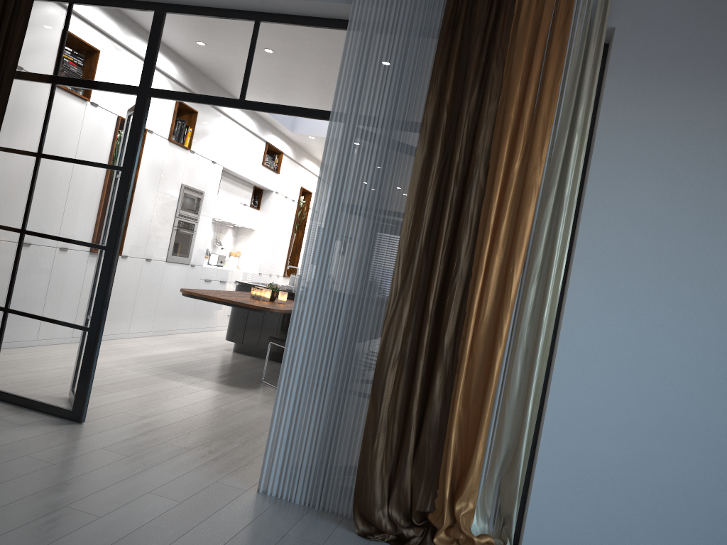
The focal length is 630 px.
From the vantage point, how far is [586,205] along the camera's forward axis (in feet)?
10.3

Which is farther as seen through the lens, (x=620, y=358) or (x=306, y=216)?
(x=306, y=216)

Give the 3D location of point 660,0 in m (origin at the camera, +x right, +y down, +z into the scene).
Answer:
(1.48, -1.27, 3.13)

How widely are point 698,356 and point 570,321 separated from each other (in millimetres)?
593

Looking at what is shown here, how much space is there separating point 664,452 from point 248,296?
456 centimetres

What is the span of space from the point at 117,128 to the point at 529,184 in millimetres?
2612

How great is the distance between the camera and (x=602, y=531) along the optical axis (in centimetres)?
300

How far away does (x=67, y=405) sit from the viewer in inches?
156

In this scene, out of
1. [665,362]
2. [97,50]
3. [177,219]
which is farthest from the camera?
[177,219]

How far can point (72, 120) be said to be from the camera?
411cm

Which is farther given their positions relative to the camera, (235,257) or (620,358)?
(235,257)

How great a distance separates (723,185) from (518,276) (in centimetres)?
106

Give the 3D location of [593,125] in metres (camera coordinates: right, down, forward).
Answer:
(1.23, -0.69, 3.36)

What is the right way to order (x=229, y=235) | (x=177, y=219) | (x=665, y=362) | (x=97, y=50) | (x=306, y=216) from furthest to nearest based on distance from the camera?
(x=306, y=216) → (x=229, y=235) → (x=177, y=219) → (x=97, y=50) → (x=665, y=362)

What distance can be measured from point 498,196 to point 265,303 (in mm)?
3538

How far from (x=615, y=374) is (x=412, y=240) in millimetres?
1174

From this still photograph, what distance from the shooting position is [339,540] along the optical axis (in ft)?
9.63

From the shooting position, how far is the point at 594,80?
10.2ft

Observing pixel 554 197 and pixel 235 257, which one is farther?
pixel 235 257

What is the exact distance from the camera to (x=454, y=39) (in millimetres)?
3207

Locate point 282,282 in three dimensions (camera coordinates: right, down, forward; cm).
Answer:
(-155, 50, 1198)

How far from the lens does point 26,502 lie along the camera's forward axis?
2.71 meters

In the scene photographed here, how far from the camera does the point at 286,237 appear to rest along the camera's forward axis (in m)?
11.8
